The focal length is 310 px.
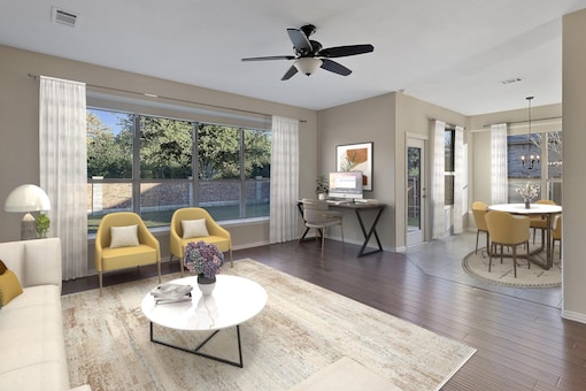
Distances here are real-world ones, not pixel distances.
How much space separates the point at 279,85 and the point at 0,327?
4160 millimetres

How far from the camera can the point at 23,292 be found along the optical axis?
8.77 ft

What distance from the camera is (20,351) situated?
181 cm

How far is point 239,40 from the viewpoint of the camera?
129 inches

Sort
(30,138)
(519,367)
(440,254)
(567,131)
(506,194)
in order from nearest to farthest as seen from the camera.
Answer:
1. (519,367)
2. (567,131)
3. (30,138)
4. (440,254)
5. (506,194)

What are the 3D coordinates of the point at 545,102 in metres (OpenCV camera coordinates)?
(4.99, -1.83, 5.69)

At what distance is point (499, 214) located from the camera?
4.06m

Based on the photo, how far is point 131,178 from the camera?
4776 mm

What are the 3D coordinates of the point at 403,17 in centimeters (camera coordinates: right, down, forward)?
(103, -165, 271)

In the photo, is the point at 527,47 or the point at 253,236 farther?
the point at 253,236

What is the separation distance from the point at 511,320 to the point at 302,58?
10.2 ft

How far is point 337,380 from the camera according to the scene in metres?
1.47

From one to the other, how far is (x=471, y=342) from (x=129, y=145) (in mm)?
4956

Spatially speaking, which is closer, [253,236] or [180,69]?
[180,69]

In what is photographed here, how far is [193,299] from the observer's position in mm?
2556

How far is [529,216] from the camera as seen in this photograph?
4.41 m

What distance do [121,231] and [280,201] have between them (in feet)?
9.36

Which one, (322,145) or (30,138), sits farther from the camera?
(322,145)

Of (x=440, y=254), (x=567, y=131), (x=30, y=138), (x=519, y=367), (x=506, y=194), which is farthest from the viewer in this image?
(x=506, y=194)

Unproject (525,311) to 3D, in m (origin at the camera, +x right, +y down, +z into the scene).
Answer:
(2.28, 1.12, 2.95)

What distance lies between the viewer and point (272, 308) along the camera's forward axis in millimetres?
3154

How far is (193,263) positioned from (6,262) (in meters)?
1.68

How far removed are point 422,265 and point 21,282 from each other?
462 centimetres
